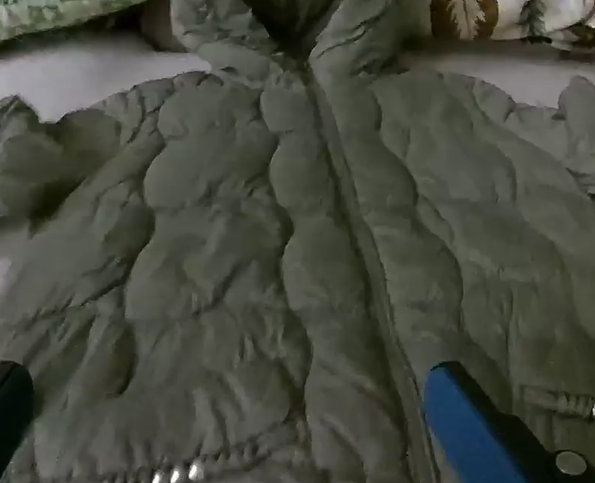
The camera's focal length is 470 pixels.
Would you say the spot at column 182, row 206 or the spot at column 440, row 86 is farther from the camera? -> spot at column 440, row 86
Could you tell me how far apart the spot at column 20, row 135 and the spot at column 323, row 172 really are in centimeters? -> 24.9
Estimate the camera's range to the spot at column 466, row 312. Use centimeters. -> 27.6
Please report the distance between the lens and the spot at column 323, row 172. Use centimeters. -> 37.0
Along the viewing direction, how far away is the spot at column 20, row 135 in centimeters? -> 31.8
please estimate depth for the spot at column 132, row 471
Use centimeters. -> 19.1
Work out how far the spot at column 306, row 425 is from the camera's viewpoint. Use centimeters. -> 21.7
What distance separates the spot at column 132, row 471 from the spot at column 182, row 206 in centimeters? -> 18.9
